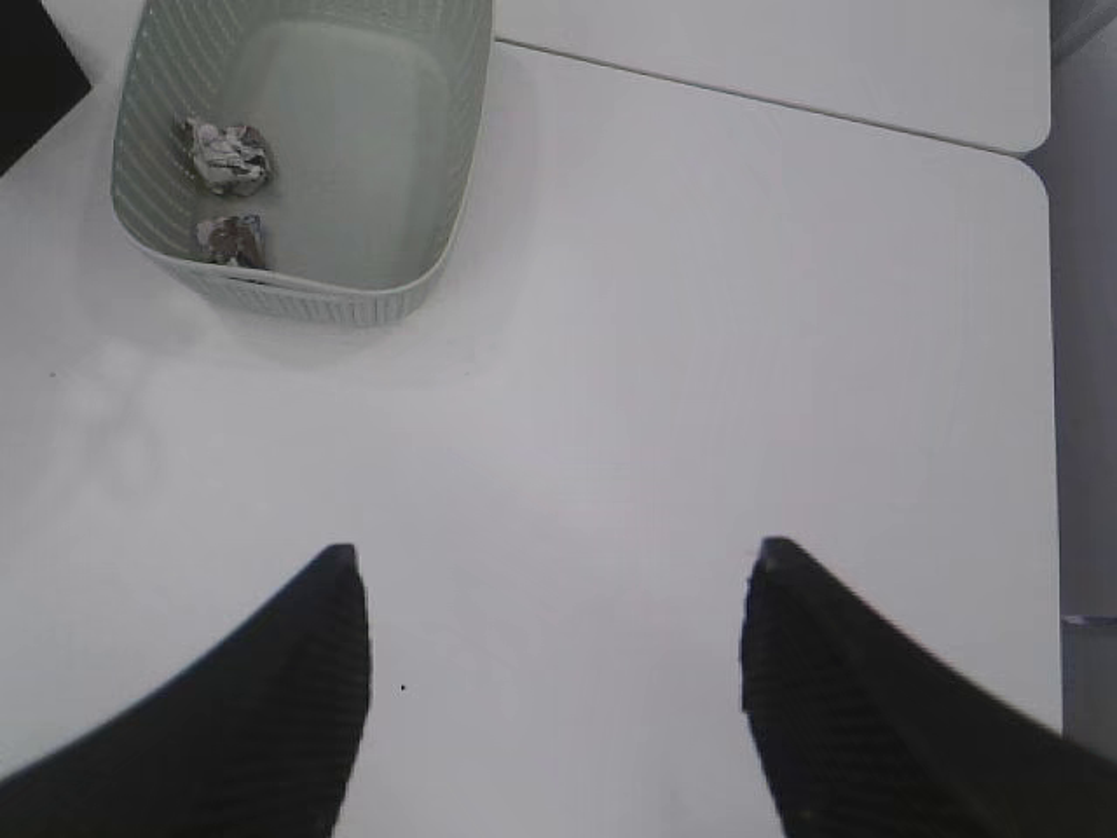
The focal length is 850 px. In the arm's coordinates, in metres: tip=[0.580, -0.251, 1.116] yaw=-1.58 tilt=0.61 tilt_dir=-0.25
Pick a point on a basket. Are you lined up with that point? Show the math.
Basket: pixel (362, 91)
Going straight down, the gripper lands at: (439, 539)
Gap right in the picture ≈ -0.045 m
Gap up in the picture ≈ 0.256 m
Picture right, in the arm's axes = (cos(yaw), sin(yaw)) = (cos(-1.58), sin(-1.58)) = (-0.009, -1.000)
Picture up, in the arm's axes = (-sin(yaw), cos(yaw)) = (1.000, -0.009)
Move = gap right * picture right + gap up * picture up = -0.045 * (-0.009, -1.000) + 0.256 * (1.000, -0.009) = (0.256, 0.043) m
Target = tip + move = (0.580, -0.251) + (0.256, 0.043) = (0.836, -0.208) m
Distance to move = sqrt(0.256^2 + 0.043^2) = 0.260 m
Lined up (within 0.02 m)? 0.260 >= 0.02, so no
